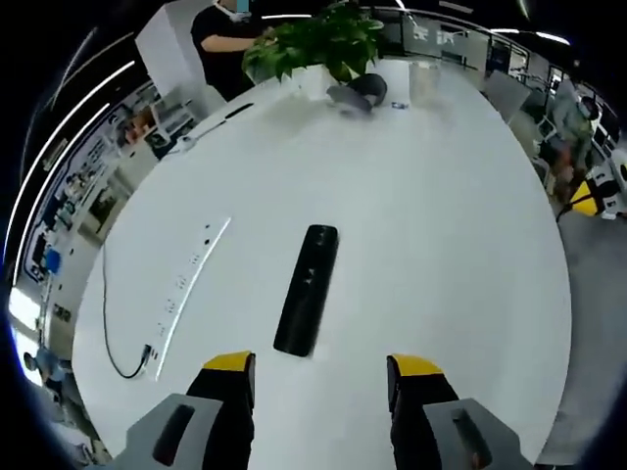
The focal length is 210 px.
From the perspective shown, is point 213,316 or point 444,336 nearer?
point 444,336

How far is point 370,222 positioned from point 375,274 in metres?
0.070

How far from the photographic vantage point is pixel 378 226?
25.0 cm

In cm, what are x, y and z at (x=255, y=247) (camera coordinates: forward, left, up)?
(26.7, 9.3, 0.7)

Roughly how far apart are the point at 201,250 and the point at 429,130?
1.619 feet

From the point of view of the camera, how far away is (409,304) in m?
0.199

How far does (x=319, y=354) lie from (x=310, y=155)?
0.320 metres

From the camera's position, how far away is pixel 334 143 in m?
0.355

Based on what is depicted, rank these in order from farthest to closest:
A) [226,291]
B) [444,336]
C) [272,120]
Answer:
[272,120] → [226,291] → [444,336]

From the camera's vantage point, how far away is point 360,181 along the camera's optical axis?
0.960ft

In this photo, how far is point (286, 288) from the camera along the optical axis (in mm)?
231

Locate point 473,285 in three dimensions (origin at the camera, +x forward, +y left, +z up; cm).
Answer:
(19.2, -17.2, -3.8)

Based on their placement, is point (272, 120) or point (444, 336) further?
point (272, 120)

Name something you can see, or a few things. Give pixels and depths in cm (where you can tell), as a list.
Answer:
- white power strip (191,280): 26.0 cm
- white table (441,225): 23.5 cm
- potted plant (323,44)

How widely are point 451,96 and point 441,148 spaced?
41.6cm

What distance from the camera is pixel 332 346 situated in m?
0.192

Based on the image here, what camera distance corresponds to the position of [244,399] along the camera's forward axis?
6.1cm

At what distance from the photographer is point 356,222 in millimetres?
258
